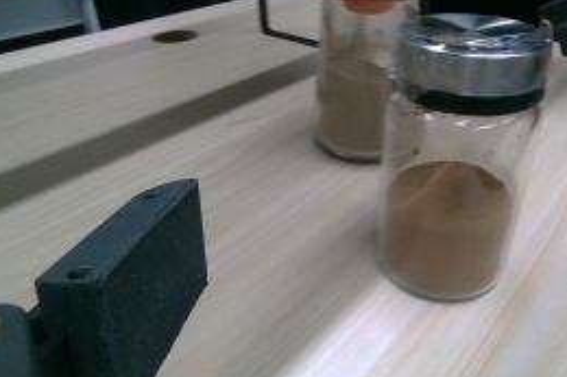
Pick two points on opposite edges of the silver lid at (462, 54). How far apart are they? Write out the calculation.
True size ≈ 5.4 cm
Opposite edges: (399, 49), (549, 63)
Size in the image = √((549 − 399)² + (63 − 49)²) = 151 px
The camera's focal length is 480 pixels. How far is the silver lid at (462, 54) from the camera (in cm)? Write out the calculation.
Depth = focal length × true size / size in the image = 480 × 5.4 / 151 = 17.2 cm
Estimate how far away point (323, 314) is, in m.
0.20
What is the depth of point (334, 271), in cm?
22.2
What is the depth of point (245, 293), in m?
0.21
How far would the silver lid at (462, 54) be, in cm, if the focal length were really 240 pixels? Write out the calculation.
Depth = focal length × true size / size in the image = 240 × 5.4 / 151 = 8.6 cm
